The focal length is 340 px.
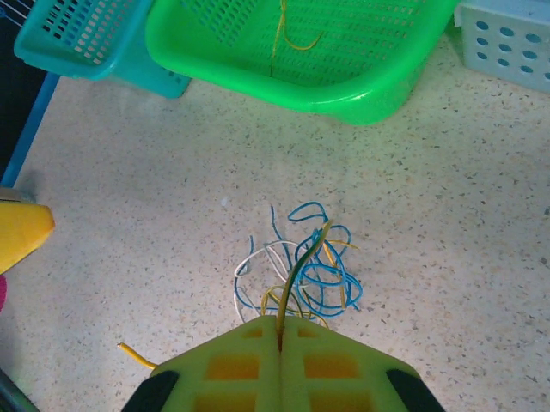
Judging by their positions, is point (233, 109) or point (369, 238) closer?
point (369, 238)

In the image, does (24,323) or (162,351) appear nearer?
(162,351)

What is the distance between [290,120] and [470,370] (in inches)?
9.56

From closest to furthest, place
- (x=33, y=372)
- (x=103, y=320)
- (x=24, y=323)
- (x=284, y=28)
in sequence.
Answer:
1. (x=284, y=28)
2. (x=103, y=320)
3. (x=33, y=372)
4. (x=24, y=323)

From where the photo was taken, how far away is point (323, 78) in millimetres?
309

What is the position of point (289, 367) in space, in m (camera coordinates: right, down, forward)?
(0.003, 0.031, 0.065)

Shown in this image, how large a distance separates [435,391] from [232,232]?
20.2 centimetres

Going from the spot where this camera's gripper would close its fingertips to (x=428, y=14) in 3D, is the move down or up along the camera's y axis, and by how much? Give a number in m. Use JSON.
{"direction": "up", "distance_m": 0.137}

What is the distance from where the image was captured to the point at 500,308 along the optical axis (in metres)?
0.20

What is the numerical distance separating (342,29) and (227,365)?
325 mm

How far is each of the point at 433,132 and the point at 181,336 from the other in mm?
280

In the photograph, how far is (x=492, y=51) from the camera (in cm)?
21.7

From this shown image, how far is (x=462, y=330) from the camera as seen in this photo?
212 millimetres

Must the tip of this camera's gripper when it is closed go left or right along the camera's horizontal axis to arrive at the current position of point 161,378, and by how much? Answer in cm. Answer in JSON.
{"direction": "left", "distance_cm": 2.3}

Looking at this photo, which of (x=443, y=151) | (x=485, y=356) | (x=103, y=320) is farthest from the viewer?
(x=103, y=320)

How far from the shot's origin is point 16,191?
1.638ft

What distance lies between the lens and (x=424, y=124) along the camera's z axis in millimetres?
259

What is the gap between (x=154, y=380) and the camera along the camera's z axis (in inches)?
2.41

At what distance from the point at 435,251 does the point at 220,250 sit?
0.18 meters

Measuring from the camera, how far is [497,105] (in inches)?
9.35

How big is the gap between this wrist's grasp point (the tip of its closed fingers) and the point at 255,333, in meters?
0.01

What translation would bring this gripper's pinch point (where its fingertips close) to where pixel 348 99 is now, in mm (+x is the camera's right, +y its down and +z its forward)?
(39, -96, 93)

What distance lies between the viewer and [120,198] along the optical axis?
413 millimetres

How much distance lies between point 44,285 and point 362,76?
1.550ft

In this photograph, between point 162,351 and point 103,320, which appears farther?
point 103,320

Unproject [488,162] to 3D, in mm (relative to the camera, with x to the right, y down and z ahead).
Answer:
(147, -32, 230)

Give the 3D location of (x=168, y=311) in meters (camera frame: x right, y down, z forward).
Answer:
(-0.106, 0.100, 0.330)
